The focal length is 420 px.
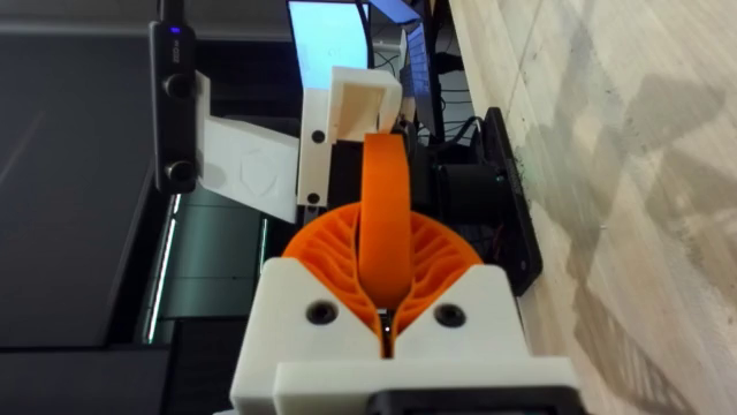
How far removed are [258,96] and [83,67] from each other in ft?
4.346

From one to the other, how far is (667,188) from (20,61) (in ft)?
14.007

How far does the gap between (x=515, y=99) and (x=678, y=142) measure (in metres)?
0.230

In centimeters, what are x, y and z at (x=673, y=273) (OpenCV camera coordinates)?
(15.4, 3.7, 21.7)

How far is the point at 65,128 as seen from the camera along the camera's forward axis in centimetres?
299.5

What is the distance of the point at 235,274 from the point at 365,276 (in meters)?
3.667

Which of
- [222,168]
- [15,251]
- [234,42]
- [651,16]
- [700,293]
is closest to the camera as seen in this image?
[700,293]

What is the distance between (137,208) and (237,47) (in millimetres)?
1646

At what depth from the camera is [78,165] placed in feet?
9.442

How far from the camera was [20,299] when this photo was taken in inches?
97.29

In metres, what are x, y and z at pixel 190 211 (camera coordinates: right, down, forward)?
(-1.607, 0.089, 3.703)

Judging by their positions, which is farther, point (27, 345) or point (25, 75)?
point (25, 75)

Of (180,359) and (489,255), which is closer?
(489,255)

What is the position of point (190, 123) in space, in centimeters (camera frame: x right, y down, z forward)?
(-12.9, -5.5, 29.7)

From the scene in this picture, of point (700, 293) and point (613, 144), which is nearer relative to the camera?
point (700, 293)

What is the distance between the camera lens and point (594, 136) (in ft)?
0.948

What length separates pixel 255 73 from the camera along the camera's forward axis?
3509 millimetres

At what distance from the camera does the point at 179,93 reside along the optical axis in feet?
0.946

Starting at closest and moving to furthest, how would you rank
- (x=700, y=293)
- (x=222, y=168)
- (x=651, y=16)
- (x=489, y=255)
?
(x=700, y=293)
(x=651, y=16)
(x=222, y=168)
(x=489, y=255)

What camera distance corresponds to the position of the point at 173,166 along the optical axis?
1.000 feet

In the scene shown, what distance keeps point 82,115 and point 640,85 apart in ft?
11.992

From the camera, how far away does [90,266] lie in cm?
256.5

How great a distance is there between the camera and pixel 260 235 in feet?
12.208
